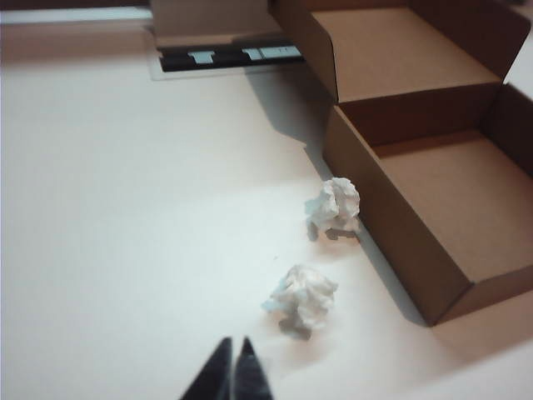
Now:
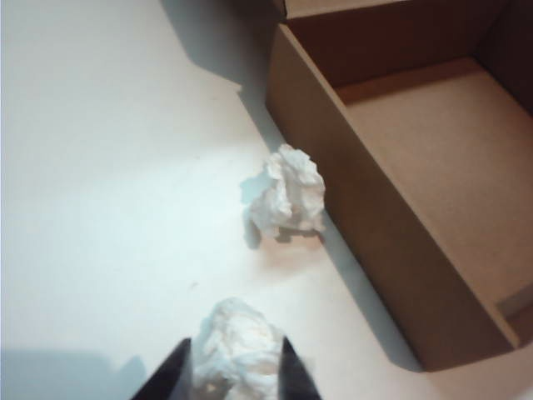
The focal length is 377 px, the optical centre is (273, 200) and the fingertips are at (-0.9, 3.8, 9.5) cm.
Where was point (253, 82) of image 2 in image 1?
[314, 142]
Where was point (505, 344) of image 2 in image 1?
[467, 282]
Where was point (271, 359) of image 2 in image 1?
[327, 286]
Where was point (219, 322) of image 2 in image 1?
[293, 272]
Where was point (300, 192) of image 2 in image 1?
[344, 201]
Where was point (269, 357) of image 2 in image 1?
[323, 285]
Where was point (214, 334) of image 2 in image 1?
[291, 276]
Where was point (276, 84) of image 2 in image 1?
[330, 143]
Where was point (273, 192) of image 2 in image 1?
[327, 202]
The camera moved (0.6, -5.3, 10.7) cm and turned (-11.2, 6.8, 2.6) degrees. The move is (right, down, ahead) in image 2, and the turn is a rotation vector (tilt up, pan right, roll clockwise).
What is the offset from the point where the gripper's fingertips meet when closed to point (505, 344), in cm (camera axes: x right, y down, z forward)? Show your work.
Same point in image 1: (467, 282)
Lens distortion: small
Without the rotation = (467, 282) rotated by (11.2, -6.8, -2.6) degrees = (412, 198)
Parallax in y = 198 - 344 = -146 px
Pixels from centre = 198 - 200 = -2 px
Depth = (focal length × move down - pixels from centre × move ahead) / parallax = (377 × (-5.3) - (-2) × 10.7) / (-146) = (-1998.1 - (-21.4)) / (-146) = -1976.7 / (-146) = 13.5 cm
Right of the camera = (x - centre x) × depth / focal length = (505 - 273) × 13.5 / 377 = 8.3 cm
Down from the camera = (y - centre y) × depth / focal length = (344 - 200) × 13.5 / 377 = 5.2 cm
From the fingertips = (right, down, depth) - fingertips = (8.3, 5.2, 13.5) - (-0.9, 3.8, 9.5) = (9.2, 1.4, 4.0) cm
If I closed now, would that point be between the fingertips? no
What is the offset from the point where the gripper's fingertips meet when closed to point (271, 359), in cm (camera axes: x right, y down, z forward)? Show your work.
Same point in image 1: (327, 286)
Lens distortion: small
Without the rotation = (327, 286) rotated by (11.2, -6.8, -2.6) degrees = (283, 209)
Parallax in y = 209 - 359 = -150 px
Pixels from centre = 209 - 200 = 9 px
Depth = (focal length × move down - pixels from centre × move ahead) / parallax = (377 × (-5.3) - 9 × 10.7) / (-150) = (-1998.1 - 96.3) / (-150) = -2094.4 / (-150) = 14.0 cm
Right of the camera = (x - centre x) × depth / focal length = (271 - 273) × 14.0 / 377 = -0.1 cm
Down from the camera = (y - centre y) × depth / focal length = (359 - 200) × 14.0 / 377 = 5.9 cm
From the fingertips = (right, down, depth) - fingertips = (-0.1, 5.9, 14.0) - (-0.9, 3.8, 9.5) = (0.8, 2.1, 4.5) cm
If I closed now, would that point be between the fingertips? no
